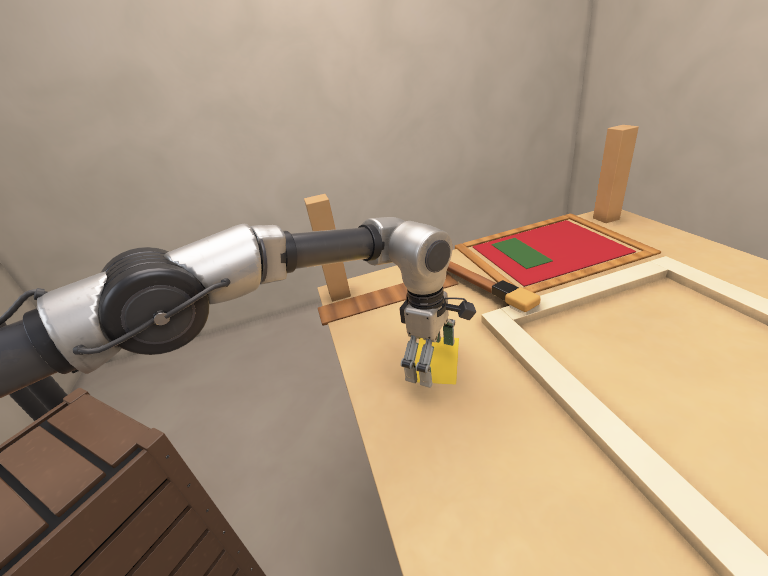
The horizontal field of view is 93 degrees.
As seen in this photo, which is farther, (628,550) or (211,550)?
(211,550)

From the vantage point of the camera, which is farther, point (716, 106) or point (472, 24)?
point (472, 24)

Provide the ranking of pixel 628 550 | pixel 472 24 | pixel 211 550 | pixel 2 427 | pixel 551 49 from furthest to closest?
1. pixel 551 49
2. pixel 472 24
3. pixel 2 427
4. pixel 211 550
5. pixel 628 550

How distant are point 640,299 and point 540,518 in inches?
22.89

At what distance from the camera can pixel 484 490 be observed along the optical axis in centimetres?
52.5

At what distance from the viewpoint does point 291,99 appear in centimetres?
182.1

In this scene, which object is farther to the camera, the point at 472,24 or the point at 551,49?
the point at 551,49

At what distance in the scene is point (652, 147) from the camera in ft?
6.322

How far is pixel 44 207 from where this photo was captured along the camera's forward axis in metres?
1.733

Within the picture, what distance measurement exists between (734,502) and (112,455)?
2.763ft

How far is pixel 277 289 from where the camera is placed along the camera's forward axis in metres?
2.282

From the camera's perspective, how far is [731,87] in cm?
153.6

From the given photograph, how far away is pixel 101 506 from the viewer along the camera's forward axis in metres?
0.485

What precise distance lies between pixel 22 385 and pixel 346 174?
185.8 cm

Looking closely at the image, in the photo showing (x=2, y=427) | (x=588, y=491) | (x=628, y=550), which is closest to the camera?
(x=628, y=550)

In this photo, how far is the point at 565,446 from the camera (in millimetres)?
563

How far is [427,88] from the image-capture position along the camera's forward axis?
78.09 inches

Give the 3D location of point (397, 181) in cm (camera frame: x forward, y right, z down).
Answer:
(218.0, 8.0, -63.5)

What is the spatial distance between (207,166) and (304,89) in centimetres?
62.2

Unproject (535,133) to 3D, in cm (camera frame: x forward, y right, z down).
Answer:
(229.6, 95.1, -97.0)

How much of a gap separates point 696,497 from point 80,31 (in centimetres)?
232.8

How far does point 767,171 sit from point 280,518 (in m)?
2.322

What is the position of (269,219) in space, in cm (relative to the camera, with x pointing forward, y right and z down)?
(206.6, -64.6, -38.7)
